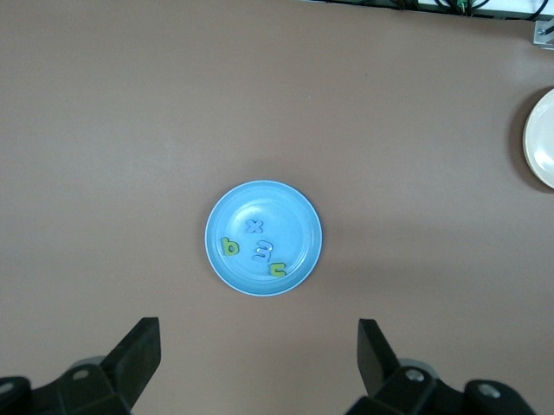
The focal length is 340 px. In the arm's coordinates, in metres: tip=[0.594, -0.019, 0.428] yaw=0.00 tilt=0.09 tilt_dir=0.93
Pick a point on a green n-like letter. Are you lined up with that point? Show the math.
Green n-like letter: at (277, 269)
Spot straight below the gripper: (261, 242)
Error right in the image ≈ 0.027 m
Error up in the image ≈ -0.047 m
Image right, in the arm's axes = (cos(yaw), sin(yaw)) = (cos(0.00), sin(0.00)) = (1.000, 0.000)
Image up, in the arm's axes = (-sin(yaw), cos(yaw)) = (0.000, 1.000)
Move = error right × image right + error up × image up = 0.027 × (1.000, 0.000) + (-0.047) × (0.000, 1.000) = (0.027, -0.047) m
New position = tip + move = (0.594, -0.019) + (0.027, -0.047) = (0.621, -0.066) m
Length of the move = √(0.027² + (-0.047)²) = 0.054 m
Lined up (within 0.02 m)? 0.054 ≥ 0.02, so no
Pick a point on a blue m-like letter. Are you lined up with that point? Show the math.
Blue m-like letter: at (264, 252)
Spot straight below the gripper: (261, 242)
Error right in the image ≈ 0.005 m
Error up in the image ≈ -0.017 m
Image right, in the arm's axes = (cos(yaw), sin(yaw)) = (cos(0.00), sin(0.00)) = (1.000, 0.000)
Image up, in the arm's axes = (-sin(yaw), cos(yaw)) = (0.000, 1.000)
Move = error right × image right + error up × image up = 0.005 × (1.000, 0.000) + (-0.017) × (0.000, 1.000) = (0.005, -0.017) m
New position = tip + move = (0.594, -0.019) + (0.005, -0.017) = (0.599, -0.036) m
Length of the move = √(0.005² + (-0.017)²) = 0.018 m
Lined up (within 0.02 m)? 0.018 < 0.02, so yes
